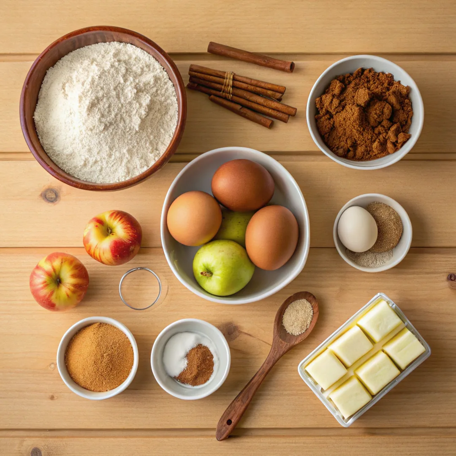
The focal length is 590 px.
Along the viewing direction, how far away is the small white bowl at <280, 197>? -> about 0.711 metres
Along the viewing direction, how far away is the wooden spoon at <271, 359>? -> about 0.698 metres
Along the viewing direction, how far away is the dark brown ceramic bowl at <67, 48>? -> about 0.665 metres
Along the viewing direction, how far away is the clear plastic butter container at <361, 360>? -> about 0.693 metres
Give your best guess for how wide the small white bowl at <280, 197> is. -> about 0.174 metres
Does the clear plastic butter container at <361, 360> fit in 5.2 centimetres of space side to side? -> no
